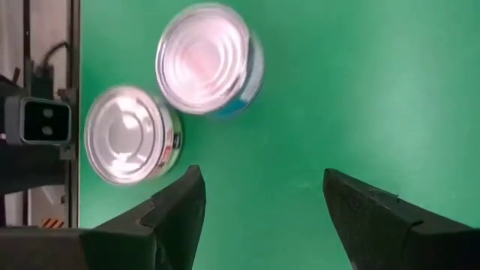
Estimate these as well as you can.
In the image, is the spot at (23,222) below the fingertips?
yes
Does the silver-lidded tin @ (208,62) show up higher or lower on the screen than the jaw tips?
higher
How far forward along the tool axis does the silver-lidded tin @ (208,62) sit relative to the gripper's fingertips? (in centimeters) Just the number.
9.2
